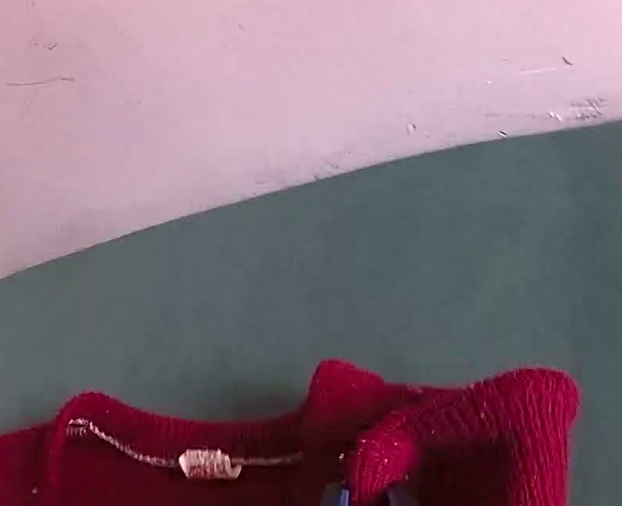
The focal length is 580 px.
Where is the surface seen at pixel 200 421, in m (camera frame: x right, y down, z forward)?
(-0.042, 0.062, 0.211)

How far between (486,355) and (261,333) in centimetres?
10.2

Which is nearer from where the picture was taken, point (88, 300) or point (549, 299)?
point (549, 299)

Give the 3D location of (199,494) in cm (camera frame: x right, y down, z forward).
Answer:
(-4.1, 8.3, 19.0)

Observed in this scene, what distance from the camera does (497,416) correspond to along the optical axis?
118mm

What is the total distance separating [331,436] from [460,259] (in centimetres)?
11.0

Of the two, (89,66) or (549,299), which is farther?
(89,66)

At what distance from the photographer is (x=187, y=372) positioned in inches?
9.98

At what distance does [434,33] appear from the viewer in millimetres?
274

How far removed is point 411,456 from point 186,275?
21.5 centimetres

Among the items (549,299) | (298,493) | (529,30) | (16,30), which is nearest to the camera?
(298,493)

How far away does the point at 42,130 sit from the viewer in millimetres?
369

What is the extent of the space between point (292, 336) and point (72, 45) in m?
0.230

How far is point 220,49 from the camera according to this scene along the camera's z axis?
307mm

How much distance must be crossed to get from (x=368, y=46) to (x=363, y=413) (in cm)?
20.3

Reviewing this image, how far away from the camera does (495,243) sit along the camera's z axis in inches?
9.10

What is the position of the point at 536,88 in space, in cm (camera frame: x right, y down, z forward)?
(11.2, -8.9, 27.7)

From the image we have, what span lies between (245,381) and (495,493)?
13.6 cm

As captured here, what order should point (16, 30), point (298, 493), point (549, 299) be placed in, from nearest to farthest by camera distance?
point (298, 493) < point (549, 299) < point (16, 30)

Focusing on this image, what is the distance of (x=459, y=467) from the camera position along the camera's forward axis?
12.2 cm

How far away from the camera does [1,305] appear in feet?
1.409

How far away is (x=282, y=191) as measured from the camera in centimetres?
34.5

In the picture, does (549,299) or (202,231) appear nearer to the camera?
(549,299)
